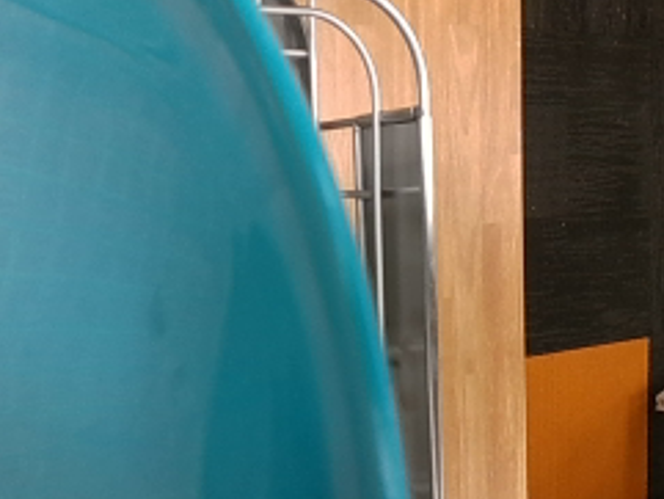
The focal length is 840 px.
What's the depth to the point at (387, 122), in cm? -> 41.8 centimeters.
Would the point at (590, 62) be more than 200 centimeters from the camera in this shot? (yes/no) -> No.
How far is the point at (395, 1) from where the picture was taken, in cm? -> 52.0 centimeters.
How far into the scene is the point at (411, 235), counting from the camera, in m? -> 0.423 meters.
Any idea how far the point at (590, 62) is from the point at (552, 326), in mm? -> 523 millimeters.
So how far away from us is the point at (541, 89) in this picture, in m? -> 1.606 meters.
